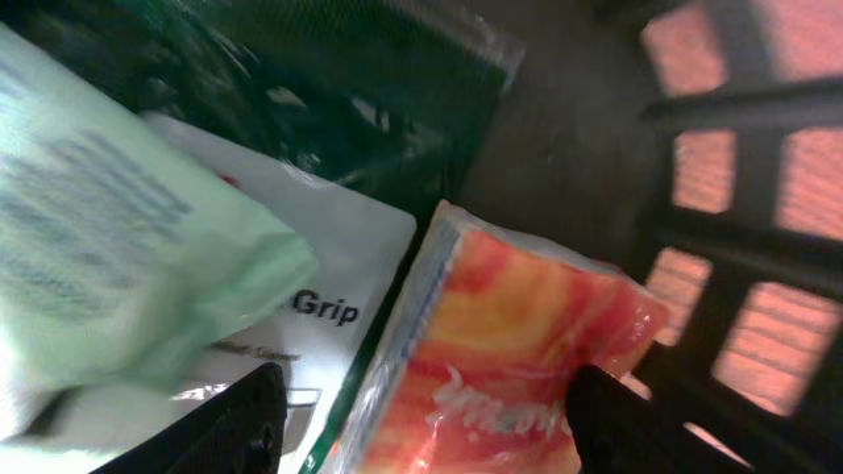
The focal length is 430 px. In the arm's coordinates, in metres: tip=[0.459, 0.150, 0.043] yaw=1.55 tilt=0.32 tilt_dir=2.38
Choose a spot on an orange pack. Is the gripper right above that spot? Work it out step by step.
Orange pack: at (514, 311)
Going straight down, the gripper lands at: (420, 388)
Error right in the picture ≈ 0.014 m
Error up in the picture ≈ 0.023 m
Picture right, in the arm's axes = (cos(yaw), sin(yaw)) = (cos(1.55), sin(1.55)) = (0.021, 1.000)
Picture up, in the arm's axes = (-sin(yaw), cos(yaw)) = (-1.000, 0.021)
Move = error right × picture right + error up × picture up = 0.014 × (0.021, 1.000) + 0.023 × (-1.000, 0.021) = (-0.023, 0.014) m
Goal = tip + move = (0.459, 0.150) + (-0.023, 0.014) = (0.436, 0.164) m
Distance to move = √((-0.023)² + 0.014²) = 0.027 m
Lined up (within 0.02 m)? 0.027 ≥ 0.02, so no
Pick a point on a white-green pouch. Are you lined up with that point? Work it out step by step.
White-green pouch: at (150, 262)
Going straight down, the gripper lands at: (420, 388)
Error right in the picture ≈ -0.047 m
Error up in the picture ≈ 0.034 m
Picture right, in the arm's axes = (cos(yaw), sin(yaw)) = (cos(1.55), sin(1.55)) = (0.021, 1.000)
Picture up, in the arm's axes = (-sin(yaw), cos(yaw)) = (-1.000, 0.021)
Move = error right × picture right + error up × picture up = -0.047 × (0.021, 1.000) + 0.034 × (-1.000, 0.021) = (-0.035, -0.046) m
Goal = tip + move = (0.459, 0.150) + (-0.035, -0.046) = (0.424, 0.104) m
Distance to move = √((-0.035)² + (-0.046)²) = 0.058 m
Lined up (within 0.02 m)? 0.058 ≥ 0.02, so no
